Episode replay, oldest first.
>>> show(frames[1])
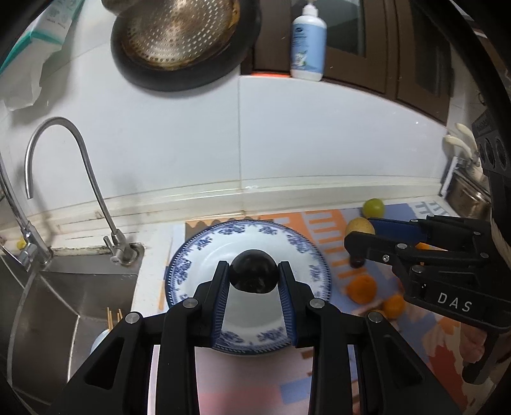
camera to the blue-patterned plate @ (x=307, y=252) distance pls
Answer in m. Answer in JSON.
{"value_m": 0.28}
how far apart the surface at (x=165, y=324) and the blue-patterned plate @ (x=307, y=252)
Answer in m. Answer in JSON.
{"value_m": 0.25}
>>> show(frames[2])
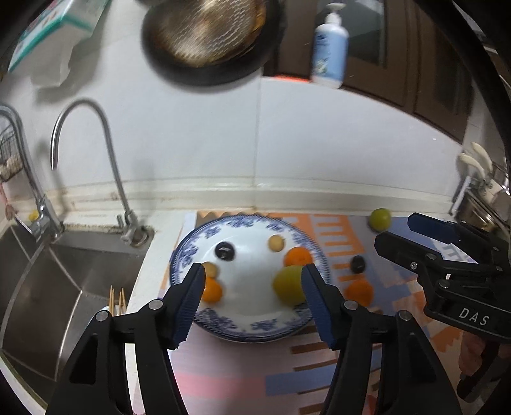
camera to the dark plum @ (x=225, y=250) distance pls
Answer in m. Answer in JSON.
{"value_m": 0.27}
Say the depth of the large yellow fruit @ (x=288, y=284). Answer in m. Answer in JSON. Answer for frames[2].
{"value_m": 0.20}
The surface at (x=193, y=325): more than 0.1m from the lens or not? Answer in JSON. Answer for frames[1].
{"value": false}
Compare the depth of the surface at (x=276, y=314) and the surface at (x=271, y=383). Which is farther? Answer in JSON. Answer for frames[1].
{"value": "surface at (x=276, y=314)"}
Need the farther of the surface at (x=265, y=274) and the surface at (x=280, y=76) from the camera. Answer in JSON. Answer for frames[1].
{"value": "surface at (x=280, y=76)"}
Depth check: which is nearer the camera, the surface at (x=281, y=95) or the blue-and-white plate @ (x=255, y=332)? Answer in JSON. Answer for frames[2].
{"value": "blue-and-white plate @ (x=255, y=332)"}
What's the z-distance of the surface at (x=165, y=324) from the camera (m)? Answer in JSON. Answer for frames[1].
{"value_m": 0.06}
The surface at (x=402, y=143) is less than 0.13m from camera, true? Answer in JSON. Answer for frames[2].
{"value": false}
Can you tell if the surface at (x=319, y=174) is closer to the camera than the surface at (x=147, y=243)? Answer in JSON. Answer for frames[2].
{"value": false}
